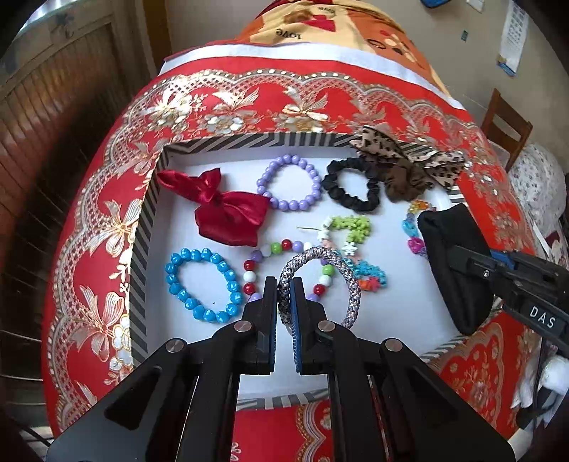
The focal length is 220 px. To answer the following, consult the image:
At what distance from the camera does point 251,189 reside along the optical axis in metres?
0.21

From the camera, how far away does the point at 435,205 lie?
0.742ft

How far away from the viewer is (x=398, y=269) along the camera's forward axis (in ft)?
0.60

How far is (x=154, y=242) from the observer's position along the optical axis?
0.527ft

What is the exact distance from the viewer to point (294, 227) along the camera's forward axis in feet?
0.64

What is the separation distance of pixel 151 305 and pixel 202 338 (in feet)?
0.15

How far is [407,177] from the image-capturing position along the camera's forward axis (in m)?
0.20

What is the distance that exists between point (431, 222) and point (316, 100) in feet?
0.82

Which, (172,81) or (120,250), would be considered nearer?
(120,250)

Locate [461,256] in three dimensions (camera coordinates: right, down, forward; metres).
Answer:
(0.133, 0.017, 0.122)

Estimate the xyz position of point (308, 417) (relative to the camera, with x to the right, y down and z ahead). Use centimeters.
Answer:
(2.0, 14.1, 12.3)

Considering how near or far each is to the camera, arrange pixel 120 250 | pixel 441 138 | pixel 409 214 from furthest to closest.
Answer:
pixel 441 138
pixel 409 214
pixel 120 250

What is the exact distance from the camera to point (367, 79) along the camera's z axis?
30.2cm

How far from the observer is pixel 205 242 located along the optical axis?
18.0 centimetres

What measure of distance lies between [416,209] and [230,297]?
0.21m

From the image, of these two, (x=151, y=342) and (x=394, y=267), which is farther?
(x=394, y=267)

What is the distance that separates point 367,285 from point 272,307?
10.3 centimetres
